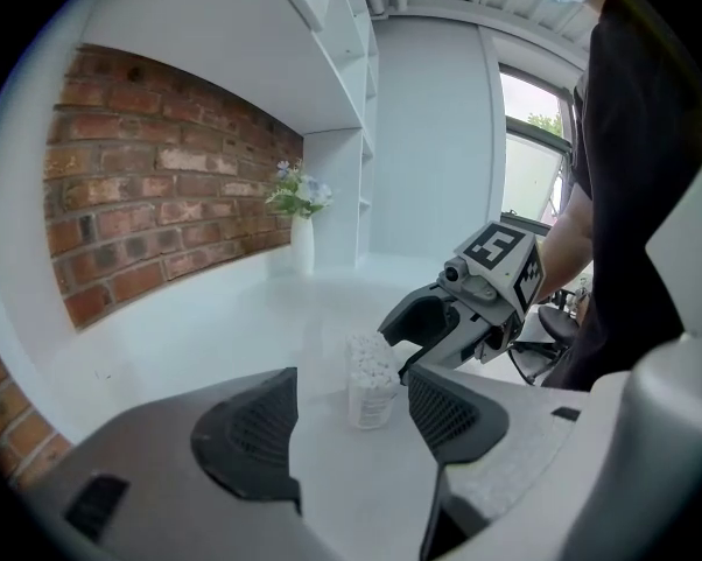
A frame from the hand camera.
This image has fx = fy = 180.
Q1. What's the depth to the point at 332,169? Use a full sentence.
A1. The point at 332,169 appears at a camera distance of 575 millimeters.

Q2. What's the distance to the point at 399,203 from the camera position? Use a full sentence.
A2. Relative to the camera, the point at 399,203 sits at a depth of 1018 millimeters.

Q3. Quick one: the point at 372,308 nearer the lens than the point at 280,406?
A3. Nope.

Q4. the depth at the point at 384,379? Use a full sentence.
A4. The image puts the point at 384,379 at a depth of 122 millimeters.

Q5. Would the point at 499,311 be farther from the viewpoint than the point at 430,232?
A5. Nope.

